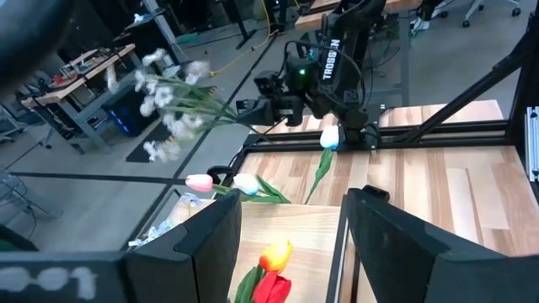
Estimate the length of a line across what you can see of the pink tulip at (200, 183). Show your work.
Physical size ≈ 4.6 cm
Endpoints: (185, 183), (212, 183)
Apparent size = 212 - 185 = 27 px
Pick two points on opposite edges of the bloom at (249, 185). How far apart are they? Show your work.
Physical size ≈ 4.7 cm
Endpoints: (238, 174), (256, 192)
Apparent size = √((256 - 238)² + (192 - 174)²) = 25 px
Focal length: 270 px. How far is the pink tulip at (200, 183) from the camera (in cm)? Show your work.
Depth = focal length · physical size / apparent size = 270 · 4.6 / 27 = 46.0 cm
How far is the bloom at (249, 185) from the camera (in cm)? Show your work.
Depth = focal length · physical size / apparent size = 270 · 4.7 / 25 = 50.8 cm
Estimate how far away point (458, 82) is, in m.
2.139
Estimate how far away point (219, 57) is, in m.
4.516
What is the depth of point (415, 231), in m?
0.069
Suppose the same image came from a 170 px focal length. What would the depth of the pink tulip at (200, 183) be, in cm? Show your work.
Depth = focal length · physical size / apparent size = 170 · 4.6 / 27 = 29.0 cm
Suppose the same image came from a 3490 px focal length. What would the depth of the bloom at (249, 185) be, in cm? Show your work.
Depth = focal length · physical size / apparent size = 3490 · 4.7 / 25 = 656.1 cm
